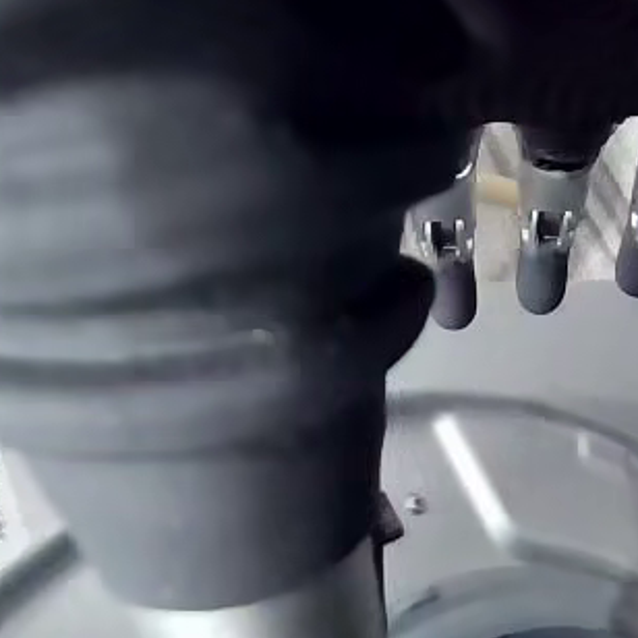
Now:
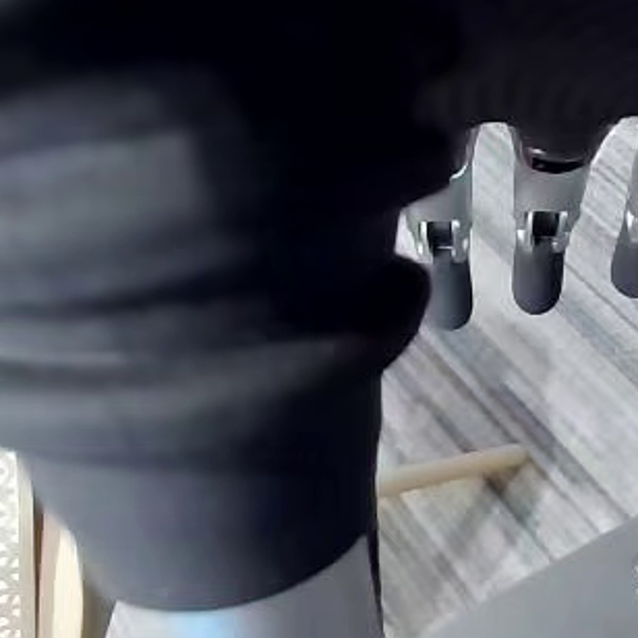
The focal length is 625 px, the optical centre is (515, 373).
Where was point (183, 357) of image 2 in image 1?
on the gripper
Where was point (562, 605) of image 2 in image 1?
[615, 318]
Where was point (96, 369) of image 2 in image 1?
on the gripper
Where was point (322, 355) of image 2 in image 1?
on the gripper
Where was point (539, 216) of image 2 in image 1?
on the gripper
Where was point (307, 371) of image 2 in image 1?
on the gripper
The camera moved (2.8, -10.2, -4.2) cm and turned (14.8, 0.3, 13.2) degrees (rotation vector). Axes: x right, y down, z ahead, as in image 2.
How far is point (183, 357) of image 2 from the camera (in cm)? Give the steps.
Same point in image 1: it moves with the camera, so can't triangulate
Depth ≈ 4.8 cm
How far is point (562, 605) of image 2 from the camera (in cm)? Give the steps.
Same point in image 1: (615, 318)
Lens distortion: small
Without the rotation = (615, 318) rotated by (-14.8, -0.3, -13.2) degrees = (616, 458)
Disparity in y = 458 − 605 = -147 px
Pixels from centre = 458 − 373 = 85 px
Depth = (focal length × move down − pixels from centre × move ahead) / disparity = (625 × (-10.2) − 85 × (-4.2)) / (-147) = (-6375 − (-357)) / (-147) = -6018 / (-147) = 40.9 cm
